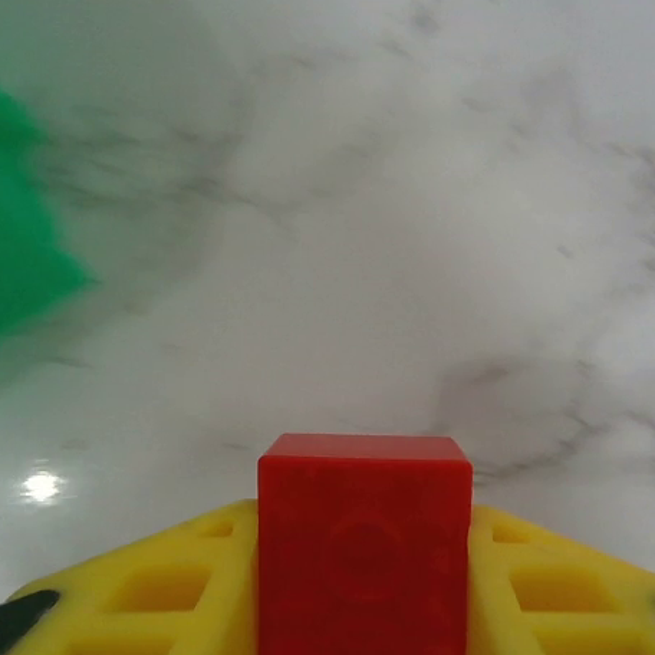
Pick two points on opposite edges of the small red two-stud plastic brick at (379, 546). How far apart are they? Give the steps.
Physical size ≈ 2.8 cm
Endpoints: (259, 546), (466, 546)
Size in the image = 466 − 259 = 207 px
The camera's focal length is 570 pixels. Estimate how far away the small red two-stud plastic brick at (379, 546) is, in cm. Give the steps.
Depth = focal length × physical size ÷ size in the image = 570 × 2.8 ÷ 207 = 7.7 cm
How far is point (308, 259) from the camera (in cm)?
15.4
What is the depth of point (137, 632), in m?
0.06
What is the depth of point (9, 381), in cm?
15.5
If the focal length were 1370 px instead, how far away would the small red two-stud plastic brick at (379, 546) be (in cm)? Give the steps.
Depth = focal length × physical size ÷ size in the image = 1370 × 2.8 ÷ 207 = 18.5 cm
